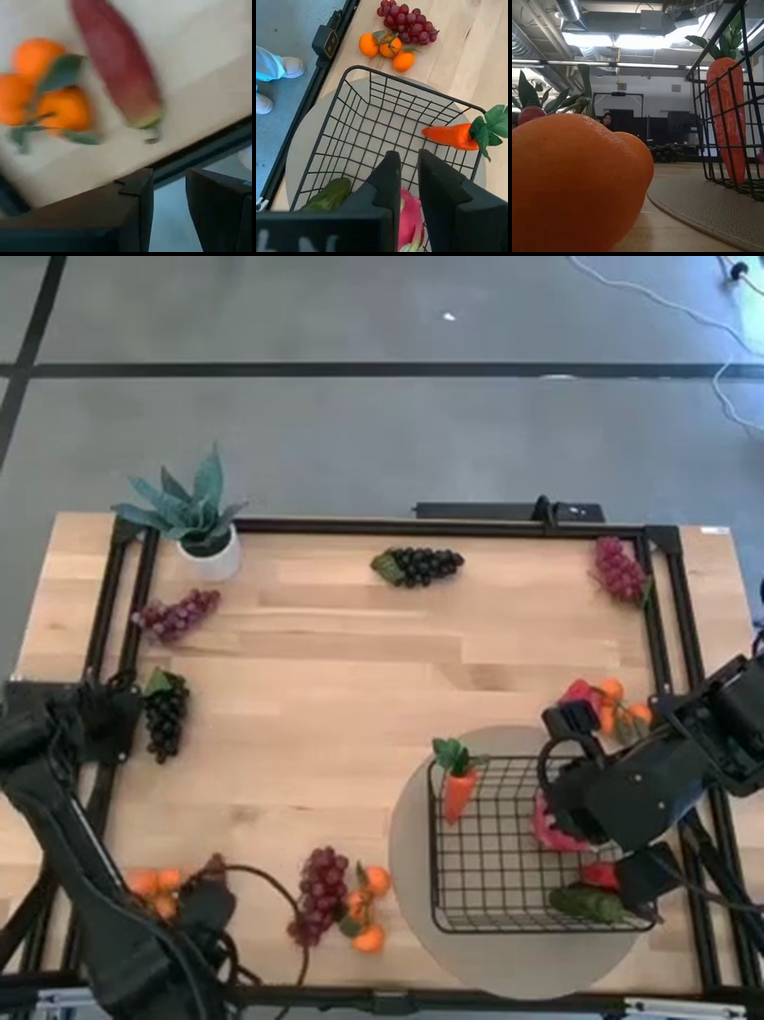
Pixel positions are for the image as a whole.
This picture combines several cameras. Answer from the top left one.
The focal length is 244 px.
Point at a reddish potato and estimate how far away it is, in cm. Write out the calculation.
Pixel: (117, 67)
Edges: (94, 68), (141, 46)
Apparent size = √((141 − 94)² + (68 − 46)²) = 52 px
True size ≈ 4.0 cm
Depth = focal length × true size ÷ apparent size = 244 × 4.0 ÷ 52 = 18.8 cm
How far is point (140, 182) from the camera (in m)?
0.08
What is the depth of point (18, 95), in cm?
18.6
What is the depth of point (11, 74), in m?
0.19
